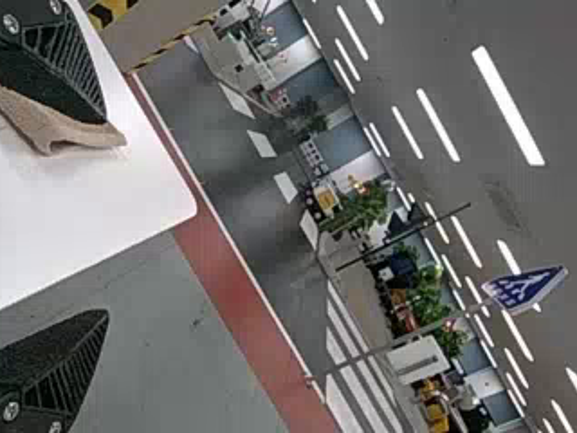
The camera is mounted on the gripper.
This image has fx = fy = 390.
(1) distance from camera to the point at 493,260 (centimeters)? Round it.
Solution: Depth: 761 centimeters.
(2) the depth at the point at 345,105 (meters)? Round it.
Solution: The depth is 12.69 meters.
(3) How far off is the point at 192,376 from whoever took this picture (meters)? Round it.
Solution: Depth: 1.81 meters.
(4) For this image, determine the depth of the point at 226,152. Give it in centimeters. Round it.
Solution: Close to 467 centimeters.
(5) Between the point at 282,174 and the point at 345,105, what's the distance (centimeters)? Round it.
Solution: About 570 centimeters.
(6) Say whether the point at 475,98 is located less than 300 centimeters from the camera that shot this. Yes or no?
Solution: No
